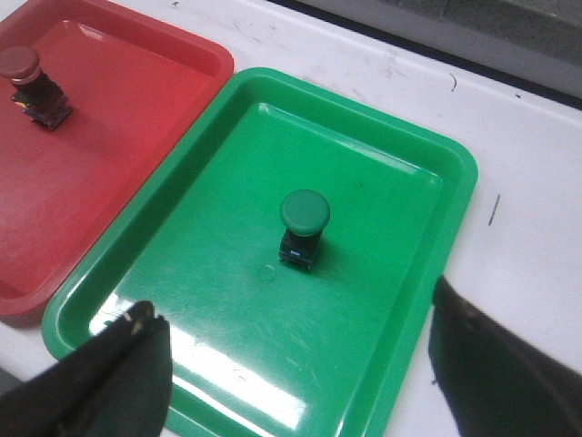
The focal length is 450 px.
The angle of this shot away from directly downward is 29°.
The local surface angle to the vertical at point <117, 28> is 19°.
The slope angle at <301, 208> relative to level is 2°.
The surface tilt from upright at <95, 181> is 89°.
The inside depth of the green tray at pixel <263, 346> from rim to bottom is 0.029m.
